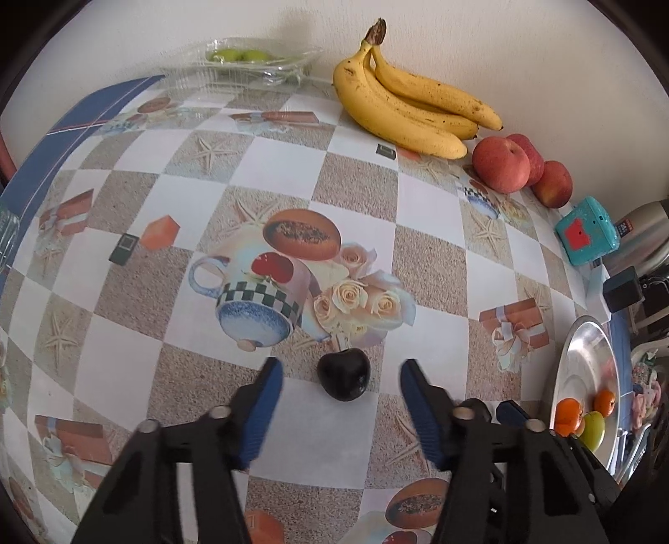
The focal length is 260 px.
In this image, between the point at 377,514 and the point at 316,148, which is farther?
the point at 316,148

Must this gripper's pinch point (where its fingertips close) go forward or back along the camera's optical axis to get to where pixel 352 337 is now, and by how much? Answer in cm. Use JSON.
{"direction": "forward", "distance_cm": 2.2}

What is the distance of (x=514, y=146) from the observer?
0.698 ft

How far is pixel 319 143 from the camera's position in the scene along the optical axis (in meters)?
0.206

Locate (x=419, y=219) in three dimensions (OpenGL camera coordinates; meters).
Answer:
(0.066, 0.061, -0.197)

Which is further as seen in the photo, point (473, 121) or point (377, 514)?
point (473, 121)

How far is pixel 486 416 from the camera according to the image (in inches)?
5.10

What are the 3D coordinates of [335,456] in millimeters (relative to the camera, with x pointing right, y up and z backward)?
(-2, -91, -124)

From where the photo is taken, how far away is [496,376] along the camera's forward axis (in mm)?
165

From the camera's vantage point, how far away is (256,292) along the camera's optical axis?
0.486 feet

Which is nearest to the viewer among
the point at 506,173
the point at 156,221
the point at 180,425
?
the point at 180,425

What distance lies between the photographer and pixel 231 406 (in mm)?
77

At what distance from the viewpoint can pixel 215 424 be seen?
0.068 meters

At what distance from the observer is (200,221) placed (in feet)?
0.510

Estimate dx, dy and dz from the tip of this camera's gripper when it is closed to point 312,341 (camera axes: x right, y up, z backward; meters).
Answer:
(-0.015, 0.008, -0.016)

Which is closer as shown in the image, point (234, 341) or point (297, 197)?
point (234, 341)

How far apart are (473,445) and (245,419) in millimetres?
71

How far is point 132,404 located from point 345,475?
0.132 meters

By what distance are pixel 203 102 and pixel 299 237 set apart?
0.236 m

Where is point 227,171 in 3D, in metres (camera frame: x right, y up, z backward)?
(-0.089, 0.098, -0.174)

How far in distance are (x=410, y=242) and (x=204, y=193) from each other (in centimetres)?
16.2

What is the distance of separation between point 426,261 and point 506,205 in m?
0.170

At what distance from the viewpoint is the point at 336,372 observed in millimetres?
124

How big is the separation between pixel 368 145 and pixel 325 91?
0.137m

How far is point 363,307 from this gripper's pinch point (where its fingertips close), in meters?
0.043

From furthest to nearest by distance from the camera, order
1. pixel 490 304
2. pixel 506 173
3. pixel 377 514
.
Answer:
pixel 506 173
pixel 490 304
pixel 377 514

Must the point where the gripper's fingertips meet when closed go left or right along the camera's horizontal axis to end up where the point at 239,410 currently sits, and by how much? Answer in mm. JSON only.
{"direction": "left", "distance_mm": 33}
